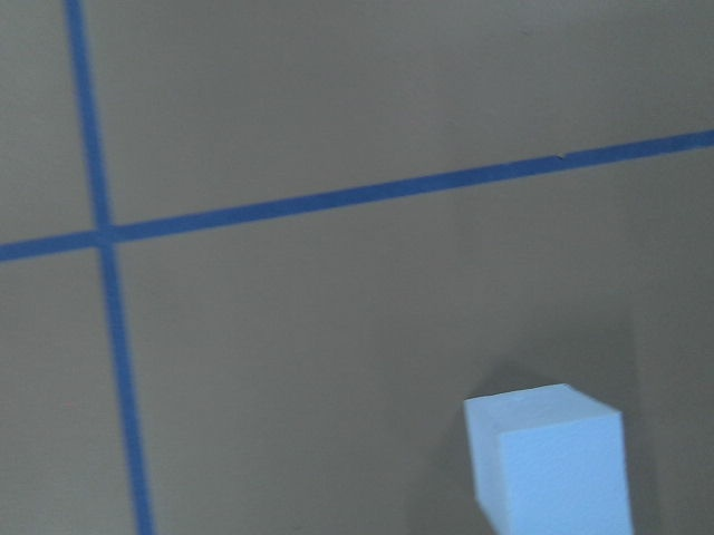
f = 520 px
The real-world distance between pixel (244, 229) and pixel (267, 235) is approximately 1.4 centimeters.
Pixel (244, 229) sits 30.3 centimeters from the camera.
The distance between the lens and pixel (572, 71) is 31.2 centimeters.
From pixel (558, 168) to pixel (190, 405) it is 25.9 centimeters.
The Euclidean distance from pixel (16, 31) to pixel (539, 292) measures 34.2 centimeters.
Pixel (190, 405) appears at a camera distance of 30.1 centimeters.
